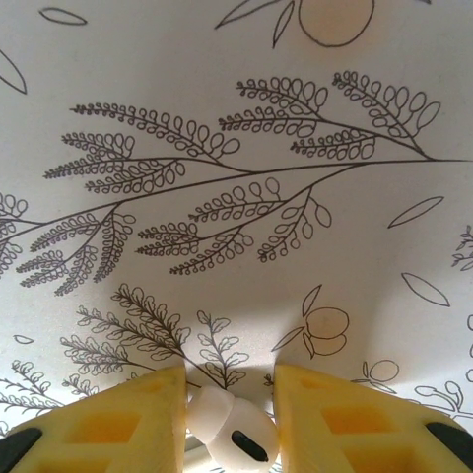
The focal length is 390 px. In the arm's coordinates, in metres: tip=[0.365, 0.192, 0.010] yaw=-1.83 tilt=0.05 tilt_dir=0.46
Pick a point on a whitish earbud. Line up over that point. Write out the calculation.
Whitish earbud: pixel (239, 440)
Going straight down, the gripper lands at: (231, 382)
Offset right in the picture ≈ 0.001 m
Offset up in the picture ≈ -0.005 m
Picture right, in the arm's axes = (cos(yaw), sin(yaw)) = (cos(-1.83), sin(-1.83)) = (-0.256, -0.967)
Picture up, in the arm's axes = (-sin(yaw), cos(yaw)) = (0.967, -0.256)
Move = offset right × picture right + offset up × picture up = 0.001 × (-0.256, -0.967) + (-0.005) × (0.967, -0.256) = (-0.005, 0.000) m
Target = tip + move = (0.365, 0.192) + (-0.005, 0.000) = (0.360, 0.192) m
Distance to move = √((-0.005)² + 0.000²) = 0.005 m
Lined up already (within 0.02 m)? 0.005 < 0.02, so yes
